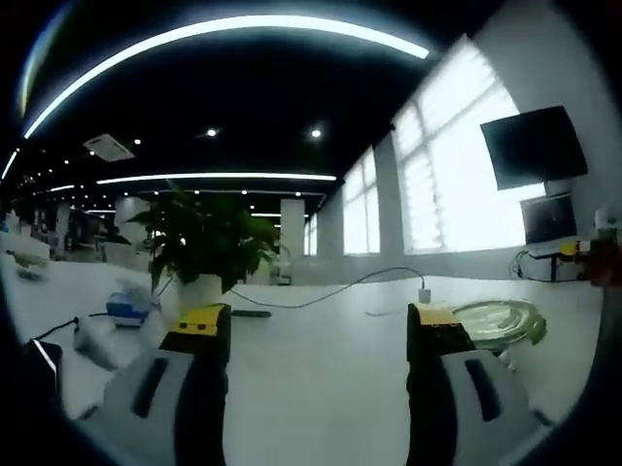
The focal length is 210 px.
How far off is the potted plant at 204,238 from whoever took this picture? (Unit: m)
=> 0.337 m.
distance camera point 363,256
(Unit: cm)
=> 340.1 cm.
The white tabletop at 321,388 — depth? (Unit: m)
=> 0.200 m.
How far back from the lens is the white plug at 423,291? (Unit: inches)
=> 23.4 in.
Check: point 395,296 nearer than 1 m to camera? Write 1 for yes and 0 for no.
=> 1
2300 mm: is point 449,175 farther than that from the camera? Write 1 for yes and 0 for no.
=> 0
